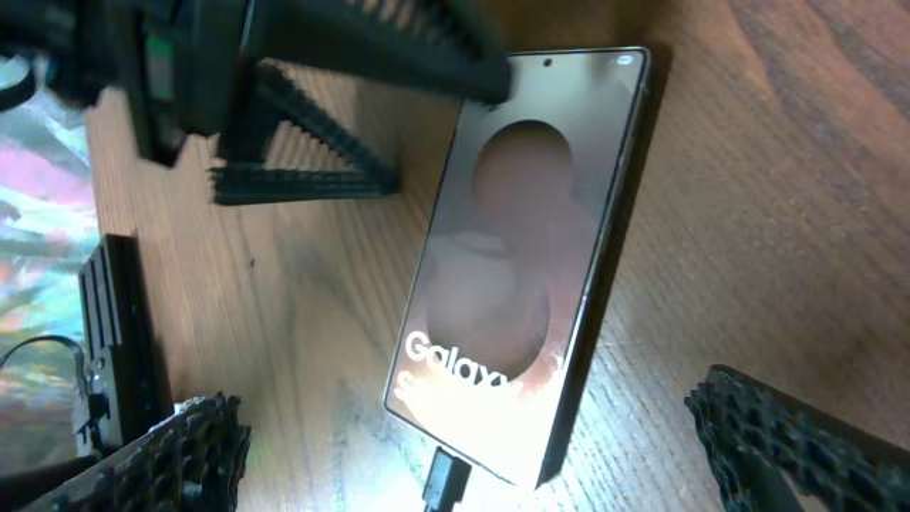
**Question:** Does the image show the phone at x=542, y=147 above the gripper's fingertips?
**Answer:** Yes.

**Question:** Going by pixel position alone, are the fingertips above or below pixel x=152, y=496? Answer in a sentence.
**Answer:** In the photo, the fingertips are above pixel x=152, y=496.

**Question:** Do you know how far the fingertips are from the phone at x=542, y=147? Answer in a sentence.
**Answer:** The gap from the gripper tips to the phone is around 11.5 cm.

